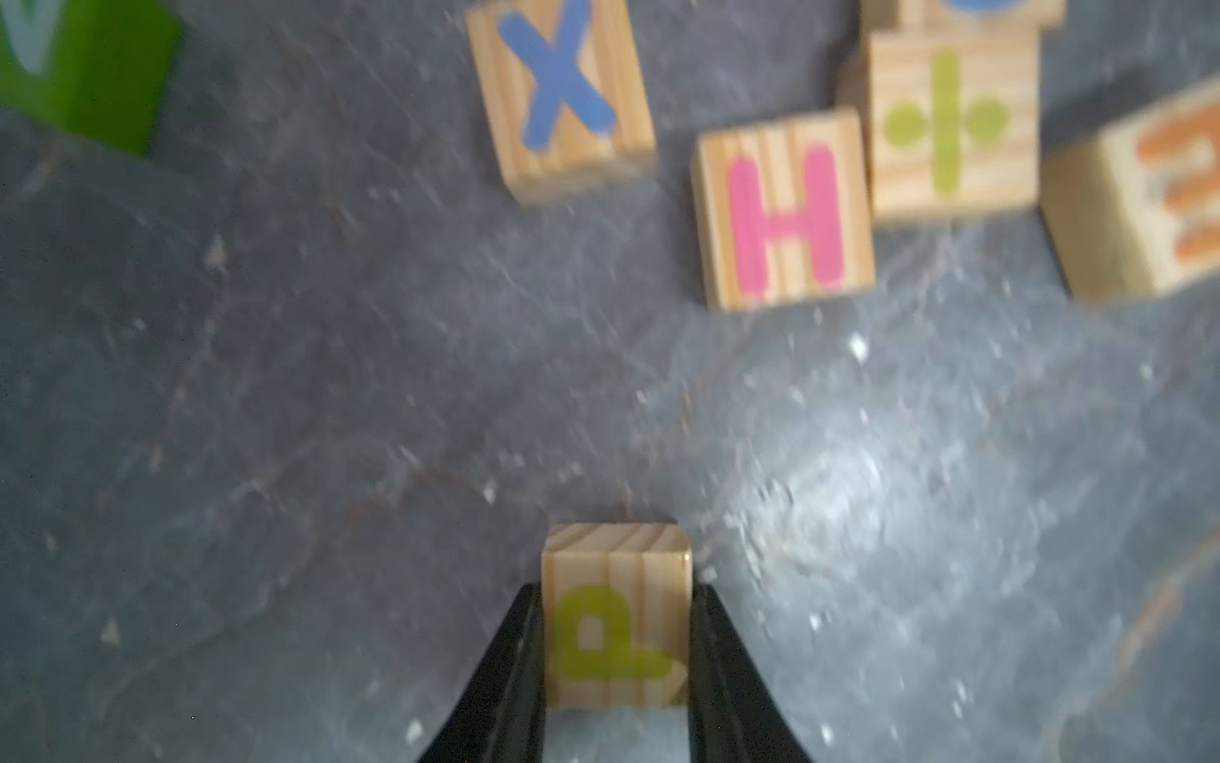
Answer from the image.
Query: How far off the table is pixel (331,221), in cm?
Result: ~0.0 centimetres
